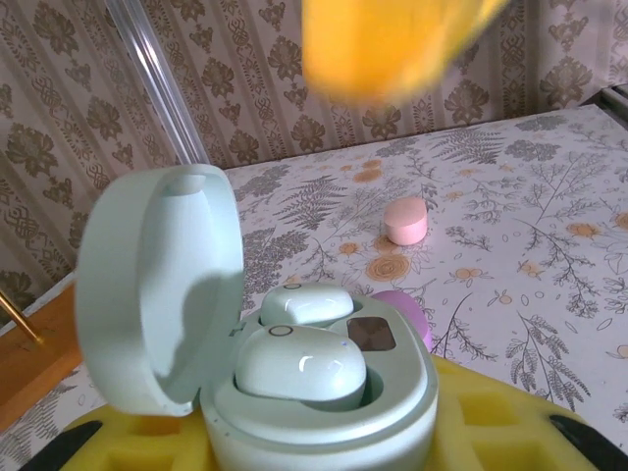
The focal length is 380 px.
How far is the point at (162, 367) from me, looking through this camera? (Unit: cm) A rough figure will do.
About 6 centimetres.

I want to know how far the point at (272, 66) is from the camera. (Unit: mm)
About 670 millimetres.

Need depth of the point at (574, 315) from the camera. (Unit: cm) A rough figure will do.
About 25 centimetres.

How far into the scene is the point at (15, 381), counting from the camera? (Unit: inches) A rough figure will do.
About 13 inches.

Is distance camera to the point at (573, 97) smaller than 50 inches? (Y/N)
Y.

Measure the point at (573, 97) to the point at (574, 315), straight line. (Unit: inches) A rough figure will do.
About 19 inches.

